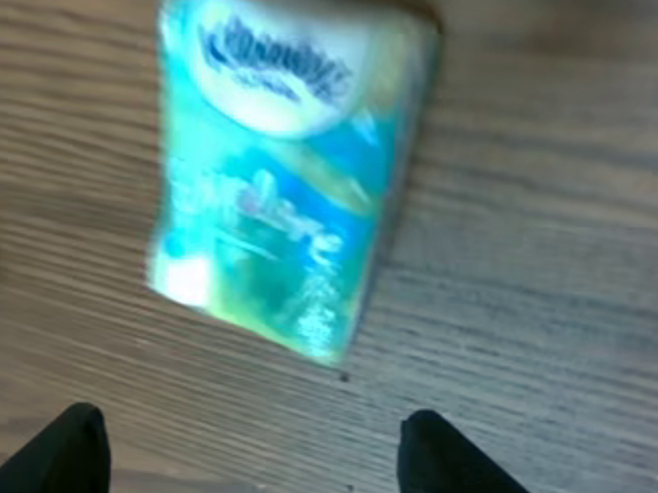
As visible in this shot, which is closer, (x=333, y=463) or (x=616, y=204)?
(x=616, y=204)

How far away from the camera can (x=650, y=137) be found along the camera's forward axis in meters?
0.136

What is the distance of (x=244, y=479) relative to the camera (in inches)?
8.36

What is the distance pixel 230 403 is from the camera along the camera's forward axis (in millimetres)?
201

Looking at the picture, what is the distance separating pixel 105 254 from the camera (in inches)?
7.54

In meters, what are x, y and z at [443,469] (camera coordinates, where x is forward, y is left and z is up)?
(0.078, -0.013, -0.025)

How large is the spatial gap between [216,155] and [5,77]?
0.291ft

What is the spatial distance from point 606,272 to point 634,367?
0.080 ft

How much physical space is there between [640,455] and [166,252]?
0.402 ft

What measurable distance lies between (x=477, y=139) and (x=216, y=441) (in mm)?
127

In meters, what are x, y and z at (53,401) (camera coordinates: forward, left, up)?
(0.227, 0.098, -0.055)

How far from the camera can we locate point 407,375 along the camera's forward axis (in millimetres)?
177

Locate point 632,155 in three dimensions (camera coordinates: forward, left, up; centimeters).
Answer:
(13.9, -6.1, 1.9)

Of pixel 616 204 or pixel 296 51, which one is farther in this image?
pixel 616 204

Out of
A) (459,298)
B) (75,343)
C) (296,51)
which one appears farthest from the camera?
(75,343)

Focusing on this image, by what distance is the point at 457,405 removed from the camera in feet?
0.579

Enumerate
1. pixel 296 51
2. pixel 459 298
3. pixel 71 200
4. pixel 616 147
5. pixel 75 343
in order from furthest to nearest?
pixel 75 343 > pixel 71 200 > pixel 459 298 > pixel 616 147 > pixel 296 51

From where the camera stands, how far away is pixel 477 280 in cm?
16.0

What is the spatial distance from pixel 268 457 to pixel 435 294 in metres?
0.081

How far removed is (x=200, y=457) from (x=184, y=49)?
0.142m

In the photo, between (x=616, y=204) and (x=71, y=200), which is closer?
(x=616, y=204)

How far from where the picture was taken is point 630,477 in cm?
17.0

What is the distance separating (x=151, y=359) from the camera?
0.203 metres
